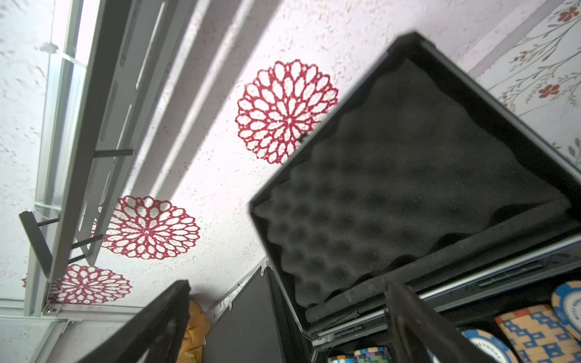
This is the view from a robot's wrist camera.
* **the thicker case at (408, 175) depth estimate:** 0.225m
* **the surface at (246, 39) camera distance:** 0.254m
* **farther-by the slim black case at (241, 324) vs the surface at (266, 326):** 0.057m
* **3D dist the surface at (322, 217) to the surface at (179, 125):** 0.247m
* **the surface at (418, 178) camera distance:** 0.218m
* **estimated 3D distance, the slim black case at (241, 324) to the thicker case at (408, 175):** 0.402m
